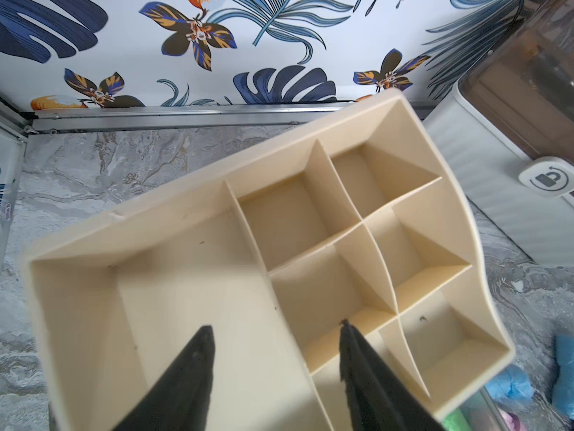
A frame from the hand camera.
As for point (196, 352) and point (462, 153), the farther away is point (462, 153).
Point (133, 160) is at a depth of 396 millimetres.
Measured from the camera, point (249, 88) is 440 millimetres away.
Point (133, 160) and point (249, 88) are 237 millimetres apart.
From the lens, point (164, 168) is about 399 millimetres away.
